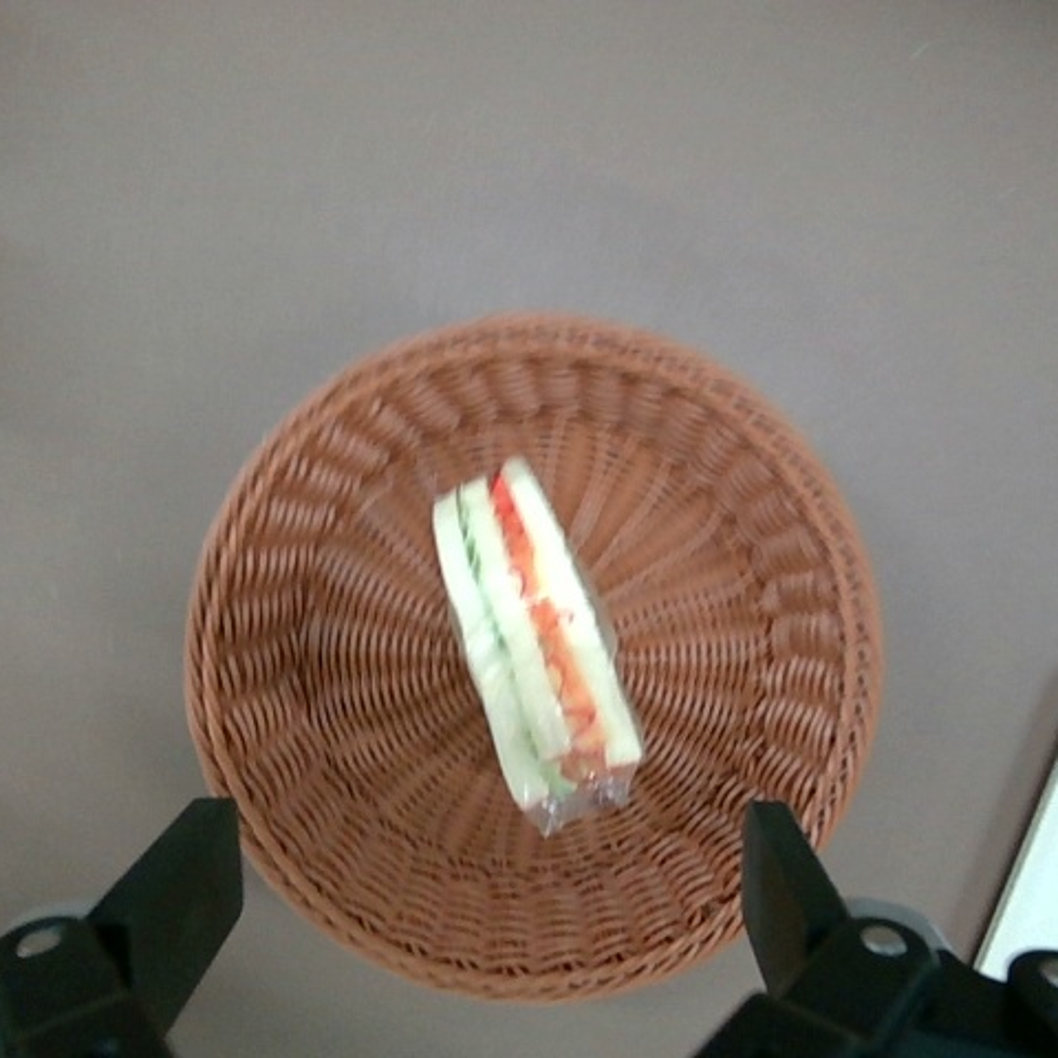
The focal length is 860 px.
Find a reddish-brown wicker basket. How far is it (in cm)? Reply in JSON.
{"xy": [338, 717], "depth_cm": 40.3}
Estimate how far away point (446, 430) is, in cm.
39.1
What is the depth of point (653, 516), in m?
0.401
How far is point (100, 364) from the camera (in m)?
0.400
